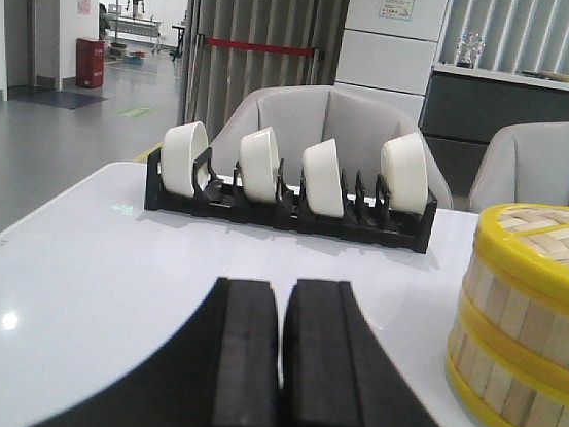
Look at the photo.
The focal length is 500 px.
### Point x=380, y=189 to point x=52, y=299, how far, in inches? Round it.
Approximately 19 inches

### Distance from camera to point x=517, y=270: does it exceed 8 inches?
Yes

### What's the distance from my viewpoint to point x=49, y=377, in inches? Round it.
Approximately 15 inches

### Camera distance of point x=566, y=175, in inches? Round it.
Approximately 43 inches

